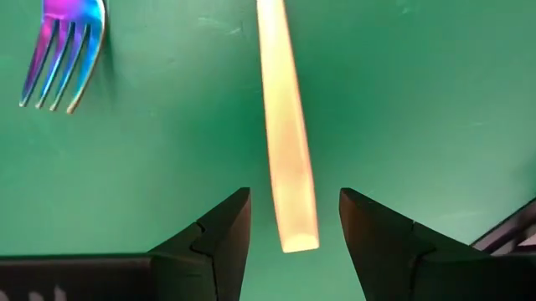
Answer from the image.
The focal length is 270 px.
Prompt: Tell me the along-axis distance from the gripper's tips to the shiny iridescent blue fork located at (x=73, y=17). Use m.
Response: 0.021m

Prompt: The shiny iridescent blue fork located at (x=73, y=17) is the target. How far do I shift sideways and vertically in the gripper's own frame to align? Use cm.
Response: left: 8.8cm, then up: 6.9cm

